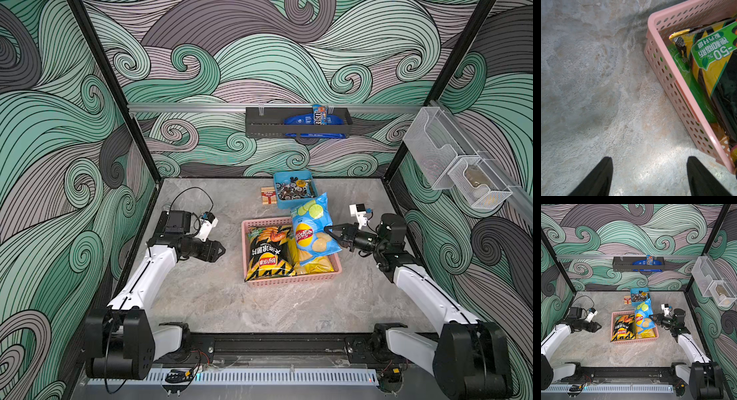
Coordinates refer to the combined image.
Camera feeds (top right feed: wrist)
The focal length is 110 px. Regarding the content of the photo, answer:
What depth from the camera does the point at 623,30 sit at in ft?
0.772

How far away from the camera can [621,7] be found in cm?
24.2

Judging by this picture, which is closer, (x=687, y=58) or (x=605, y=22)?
(x=687, y=58)

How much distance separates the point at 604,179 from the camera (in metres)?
0.081

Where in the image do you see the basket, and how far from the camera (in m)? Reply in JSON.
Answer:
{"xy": [664, 64], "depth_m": 0.175}

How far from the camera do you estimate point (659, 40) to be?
16.1cm

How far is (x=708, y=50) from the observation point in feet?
0.455

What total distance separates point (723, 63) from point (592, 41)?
223 mm

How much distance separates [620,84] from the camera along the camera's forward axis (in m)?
0.219

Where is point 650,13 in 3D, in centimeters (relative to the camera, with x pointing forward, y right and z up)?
(25.4, 2.8, 18.2)

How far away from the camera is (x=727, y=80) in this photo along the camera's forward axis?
0.131 metres

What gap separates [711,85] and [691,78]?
0.133ft

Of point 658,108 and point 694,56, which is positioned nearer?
point 694,56

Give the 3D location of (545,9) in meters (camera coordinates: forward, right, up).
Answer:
(0.215, -0.164, 0.148)

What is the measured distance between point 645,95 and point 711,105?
0.389 feet

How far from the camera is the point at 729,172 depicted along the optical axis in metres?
0.151

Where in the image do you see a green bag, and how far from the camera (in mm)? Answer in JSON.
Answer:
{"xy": [696, 91], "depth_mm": 178}

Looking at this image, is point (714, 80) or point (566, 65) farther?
point (566, 65)

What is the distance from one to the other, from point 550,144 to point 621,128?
0.109 meters
